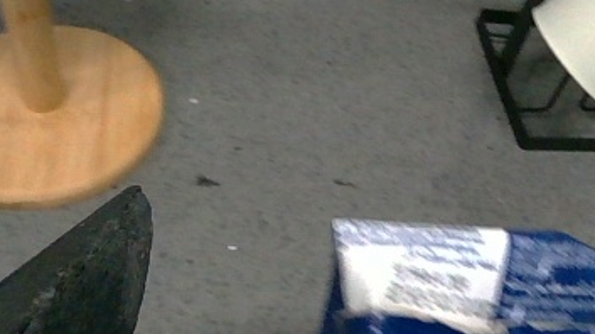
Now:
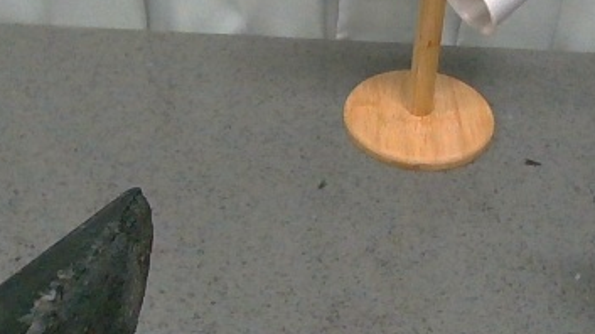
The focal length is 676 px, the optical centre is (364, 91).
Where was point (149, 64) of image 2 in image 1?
out of view
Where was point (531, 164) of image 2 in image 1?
[205, 184]
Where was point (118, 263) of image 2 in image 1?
on the gripper
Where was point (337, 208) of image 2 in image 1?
out of view
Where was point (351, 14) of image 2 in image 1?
out of view
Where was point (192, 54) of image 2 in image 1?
out of view
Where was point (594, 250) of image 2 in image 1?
out of view
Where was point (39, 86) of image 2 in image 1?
out of view
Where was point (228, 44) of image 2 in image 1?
out of view
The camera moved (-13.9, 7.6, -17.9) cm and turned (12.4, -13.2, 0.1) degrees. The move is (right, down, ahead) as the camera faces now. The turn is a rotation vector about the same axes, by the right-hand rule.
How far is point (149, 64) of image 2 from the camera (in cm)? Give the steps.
Match in image 1: out of view, so can't triangulate
Depth ≈ 64.0 cm
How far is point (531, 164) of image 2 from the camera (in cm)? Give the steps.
Match in image 1: (205, 184)
Lens distortion: small
Without the rotation = (205, 184) rotated by (-12.4, 13.2, -0.1) degrees = (360, 336)
Disparity in y = 336 − 164 = 172 px
Pixels from centre = 336 − 91 = 245 px
Depth = (focal length × move down − pixels from centre × move ahead) ÷ disparity = (676 × 7.6 − 245 × (-17.9)) ÷ 172 = (5137.6 − (-4385.5)) ÷ 172 = 9523.1 ÷ 172 = 55.4 cm
